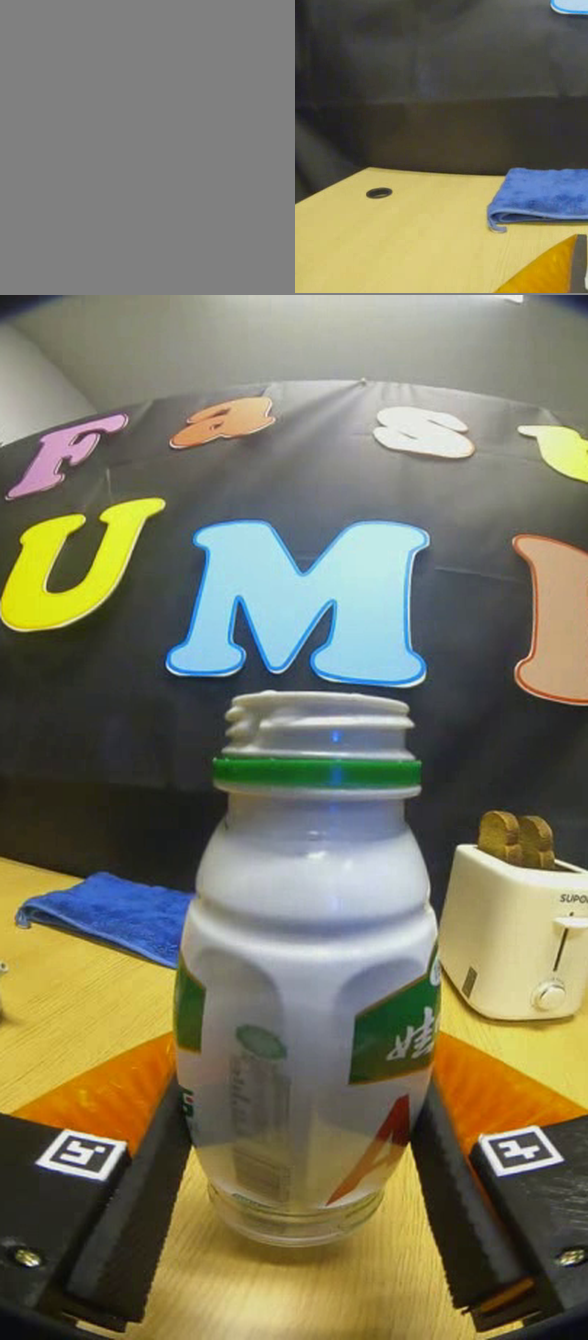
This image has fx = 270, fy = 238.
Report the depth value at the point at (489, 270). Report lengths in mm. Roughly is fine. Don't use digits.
Two hundred sixty-four millimetres
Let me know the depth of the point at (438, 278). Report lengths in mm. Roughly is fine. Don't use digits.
Two hundred sixty-three millimetres
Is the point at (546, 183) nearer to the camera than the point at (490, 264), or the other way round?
The point at (490, 264)
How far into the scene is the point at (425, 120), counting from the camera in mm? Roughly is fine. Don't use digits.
Five hundred seventy-eight millimetres
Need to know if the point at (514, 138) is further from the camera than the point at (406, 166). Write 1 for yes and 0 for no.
0
